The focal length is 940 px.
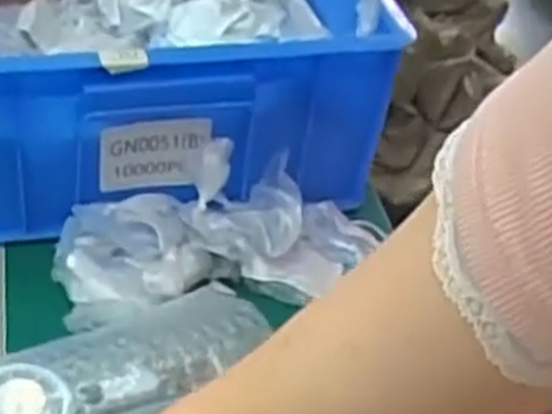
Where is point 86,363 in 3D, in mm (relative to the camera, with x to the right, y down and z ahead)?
(-107, 88, 526)

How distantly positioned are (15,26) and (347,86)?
288mm

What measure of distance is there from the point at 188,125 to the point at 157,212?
0.064 metres

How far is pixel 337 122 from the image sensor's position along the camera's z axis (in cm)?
67.6

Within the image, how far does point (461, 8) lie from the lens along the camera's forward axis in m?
2.381

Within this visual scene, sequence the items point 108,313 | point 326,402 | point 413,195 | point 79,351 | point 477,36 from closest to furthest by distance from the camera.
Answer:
point 326,402 → point 79,351 → point 108,313 → point 413,195 → point 477,36

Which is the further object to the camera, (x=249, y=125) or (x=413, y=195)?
(x=413, y=195)

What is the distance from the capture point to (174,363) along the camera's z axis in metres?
0.553

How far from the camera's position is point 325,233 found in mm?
700

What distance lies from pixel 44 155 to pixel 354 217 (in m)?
0.255

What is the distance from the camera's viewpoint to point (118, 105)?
0.605 metres

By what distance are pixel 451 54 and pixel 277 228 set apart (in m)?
1.419

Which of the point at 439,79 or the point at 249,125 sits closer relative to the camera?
the point at 249,125

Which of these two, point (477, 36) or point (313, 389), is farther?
point (477, 36)

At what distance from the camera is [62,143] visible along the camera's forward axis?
24.64 inches

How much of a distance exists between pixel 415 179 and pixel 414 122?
0.135 metres

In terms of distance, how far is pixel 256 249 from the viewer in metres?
0.657

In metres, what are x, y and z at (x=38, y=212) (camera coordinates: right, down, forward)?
(-0.169, 0.004, 0.661)

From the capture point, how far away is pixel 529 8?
258.6 centimetres

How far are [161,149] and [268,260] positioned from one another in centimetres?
10.9

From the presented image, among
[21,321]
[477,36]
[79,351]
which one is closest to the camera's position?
[79,351]

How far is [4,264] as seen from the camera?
67.4 cm

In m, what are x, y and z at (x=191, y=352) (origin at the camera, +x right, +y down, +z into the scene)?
(-0.050, 0.086, 0.558)
